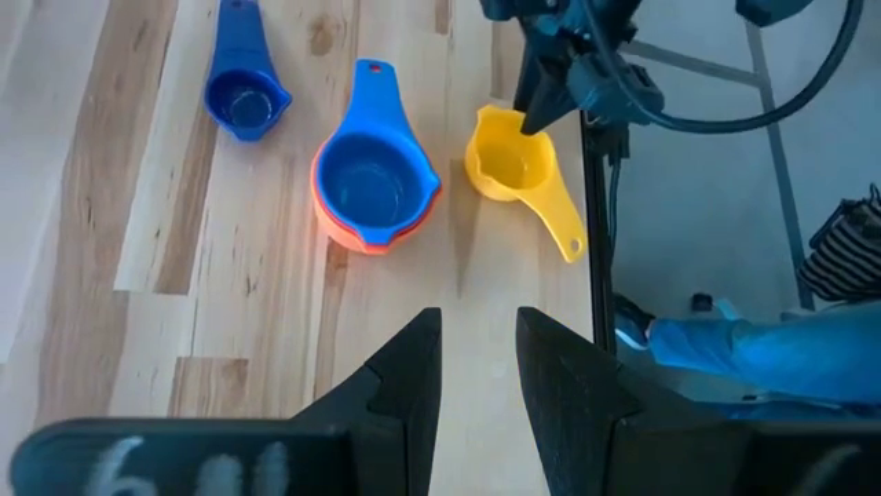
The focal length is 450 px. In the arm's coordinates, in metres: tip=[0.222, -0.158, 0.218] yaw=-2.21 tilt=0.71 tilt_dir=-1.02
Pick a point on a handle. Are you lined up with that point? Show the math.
Handle: pixel (548, 200)
Spot straight below the gripper: (361, 370)
Error right in the image ~ 0.140 m
Error up in the image ~ 0.134 m
Image right, in the arm's axes = (cos(yaw), sin(yaw)) = (cos(-2.21), sin(-2.21)) = (-0.597, -0.803)
Image up, in the arm's axes = (-sin(yaw), cos(yaw)) = (0.803, -0.597)
Move = error right * image right + error up * image up = 0.140 * (-0.597, -0.803) + 0.134 * (0.803, -0.597) = (0.024, -0.192) m
Target = tip + move = (0.222, -0.158) + (0.024, -0.192) = (0.246, -0.350) m
Distance to move = sqrt(0.024**2 + (-0.192)**2) = 0.193 m
Lined up (within 0.02 m)? 0.193 >= 0.02, so no
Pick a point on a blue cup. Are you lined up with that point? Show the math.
Blue cup: pixel (245, 95)
Spot straight below the gripper: (361, 370)
Error right in the image ~ -0.100 m
Error up in the image ~ 0.200 m
Image right, in the arm's axes = (cos(yaw), sin(yaw)) = (cos(-2.21), sin(-2.21)) = (-0.597, -0.803)
Image up, in the arm's axes = (-sin(yaw), cos(yaw)) = (0.803, -0.597)
Move = error right * image right + error up * image up = -0.100 * (-0.597, -0.803) + 0.200 * (0.803, -0.597) = (0.220, -0.039) m
Target = tip + move = (0.222, -0.158) + (0.220, -0.039) = (0.442, -0.197) m
Distance to move = sqrt(0.220**2 + (-0.039)**2) = 0.223 m
Lined up (within 0.02 m)? 0.223 >= 0.02, so no
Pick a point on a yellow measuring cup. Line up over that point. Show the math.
Yellow measuring cup: pixel (512, 167)
Spot straight below the gripper: (361, 370)
Error right in the image ~ 0.119 m
Error up in the image ~ 0.170 m
Image right, in the arm's axes = (cos(yaw), sin(yaw)) = (cos(-2.21), sin(-2.21)) = (-0.597, -0.803)
Image up, in the arm's axes = (-sin(yaw), cos(yaw)) = (0.803, -0.597)
Move = error right * image right + error up * image up = 0.119 * (-0.597, -0.803) + 0.170 * (0.803, -0.597) = (0.065, -0.197) m
Target = tip + move = (0.222, -0.158) + (0.065, -0.197) = (0.287, -0.355) m
Distance to move = sqrt(0.065**2 + (-0.197)**2) = 0.207 m
Lined up before the move (within 0.02 m)? 0.207 >= 0.02, so no
